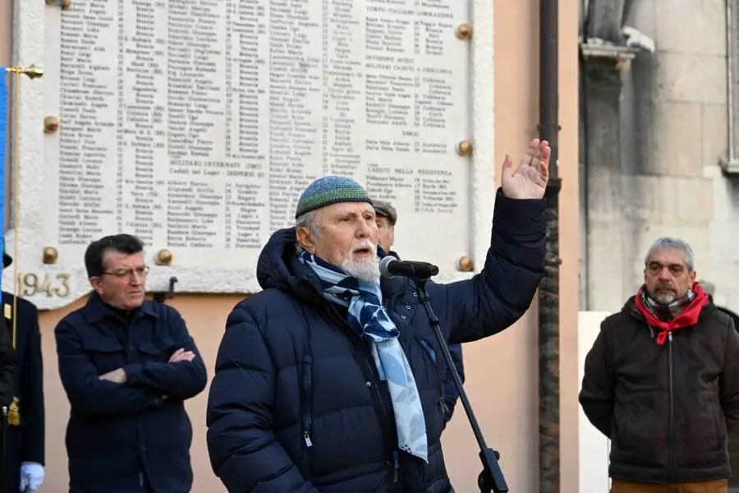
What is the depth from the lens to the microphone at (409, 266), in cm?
356.1
